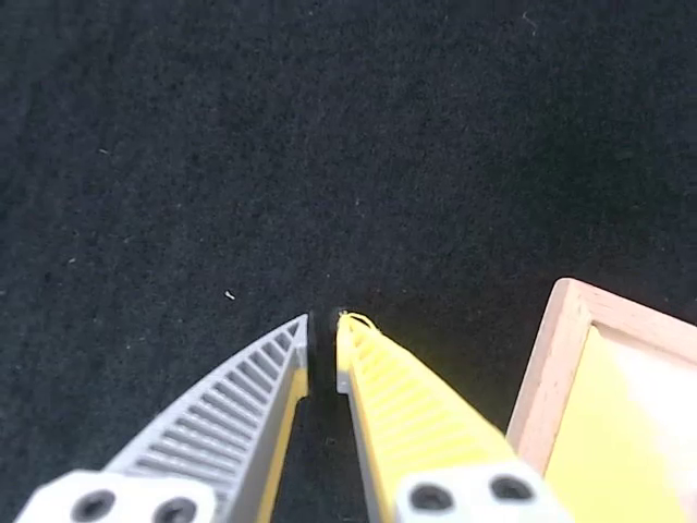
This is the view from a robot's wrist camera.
Estimate the distance from the camera to point column 340, row 49. In centimeters, please.
15.3 cm
So how far away from us is point column 335, row 486 in this picture in centimeters?
14.1 cm
If I'm looking through this camera, how far away is point column 172, row 143 in centimeters?
14.5 cm
How long would a straight line from point column 172, row 143 to point column 280, row 315 be in centimeters?
5.9 cm
Could you tell me how far apart point column 642, row 287 and point column 340, row 49 really are in centimeters?
11.8 cm
Can you tell how far point column 210, row 354 is from the camera in centimeters?
14.1 cm
Estimate depth: point column 22, row 345. In centimeters, please.
13.7 cm
Estimate the camera's range to point column 280, row 315. In centimeters, please.
14.4 cm
